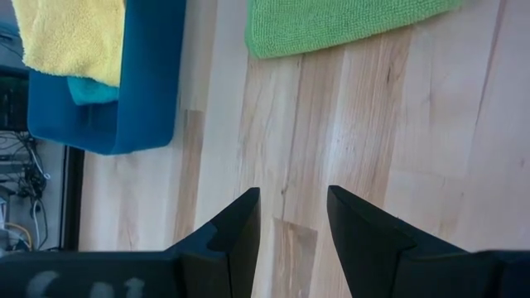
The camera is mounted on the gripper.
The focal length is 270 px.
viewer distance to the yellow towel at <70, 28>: 287 mm.
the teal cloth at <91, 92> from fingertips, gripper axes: 227 mm to the left, then 13 mm up, then 234 mm forward.
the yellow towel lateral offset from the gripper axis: 224 mm to the left.
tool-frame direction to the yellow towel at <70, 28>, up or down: Up.
